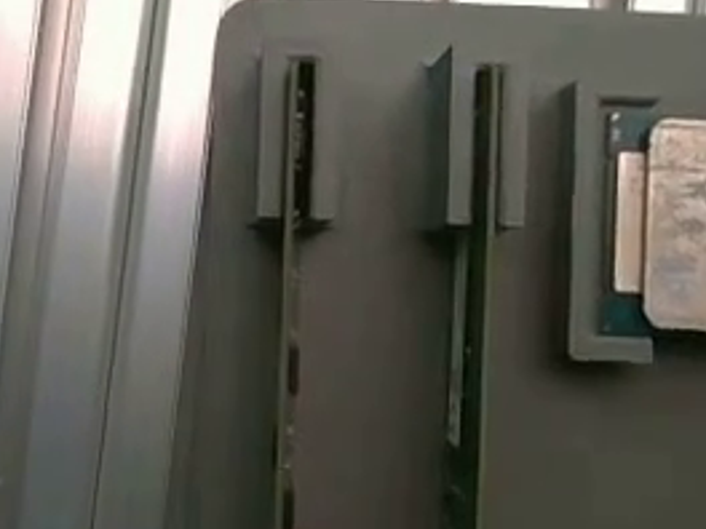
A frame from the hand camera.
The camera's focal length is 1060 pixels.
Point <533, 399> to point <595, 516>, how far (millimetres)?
Around 29 millimetres.

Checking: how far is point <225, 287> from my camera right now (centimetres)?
I'd estimate 22.4 centimetres.

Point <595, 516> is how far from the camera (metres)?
It's 0.230 metres away.

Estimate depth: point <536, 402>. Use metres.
Maybe 0.229 metres.

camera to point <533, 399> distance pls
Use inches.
Roughly 9.0 inches.

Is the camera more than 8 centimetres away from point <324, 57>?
Yes.

